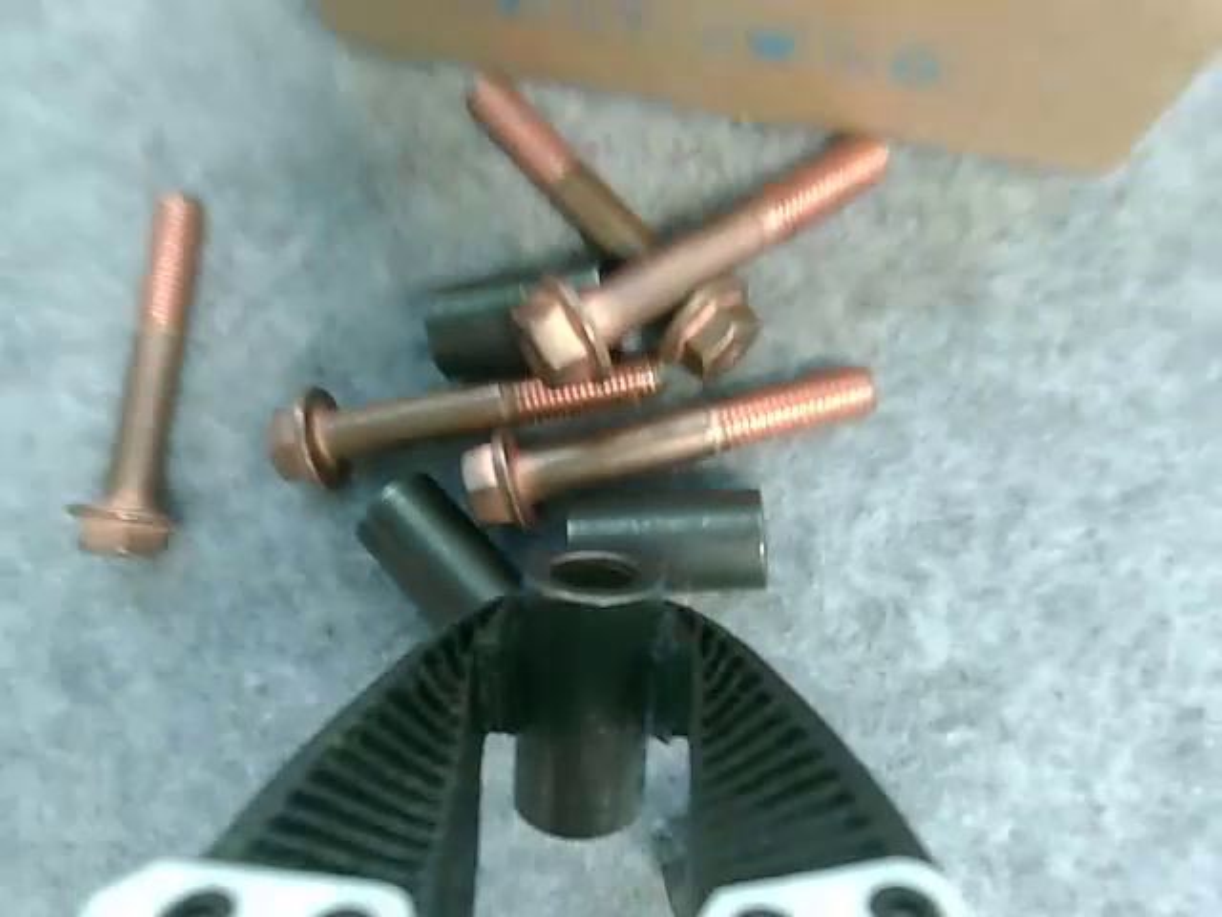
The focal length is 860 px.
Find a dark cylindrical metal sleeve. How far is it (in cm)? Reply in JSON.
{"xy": [434, 553], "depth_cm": 15.4}
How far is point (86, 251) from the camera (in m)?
0.188
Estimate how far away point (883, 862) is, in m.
0.079
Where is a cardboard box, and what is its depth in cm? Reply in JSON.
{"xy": [1037, 81], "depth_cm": 12.9}
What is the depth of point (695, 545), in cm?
14.4
